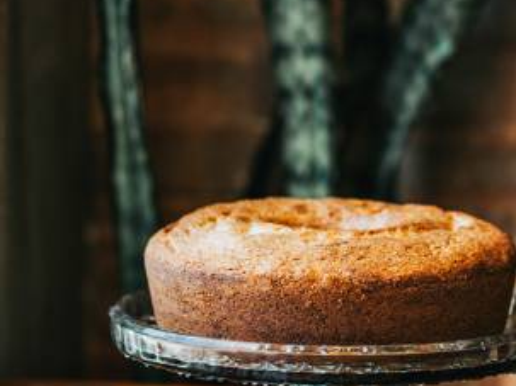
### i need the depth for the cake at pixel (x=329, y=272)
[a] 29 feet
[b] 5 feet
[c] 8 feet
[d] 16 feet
[b] 5 feet

